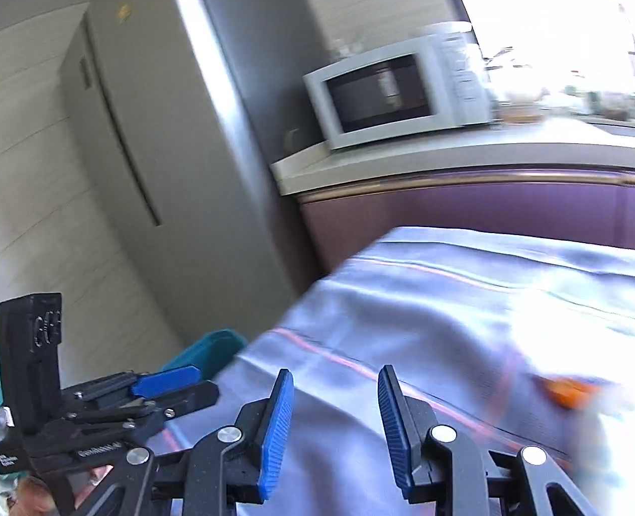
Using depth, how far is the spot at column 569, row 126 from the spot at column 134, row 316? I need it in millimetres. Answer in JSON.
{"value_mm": 1782}
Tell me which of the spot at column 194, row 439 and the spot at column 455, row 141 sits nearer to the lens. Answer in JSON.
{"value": "spot at column 194, row 439"}
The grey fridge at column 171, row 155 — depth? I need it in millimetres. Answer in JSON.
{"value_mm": 759}
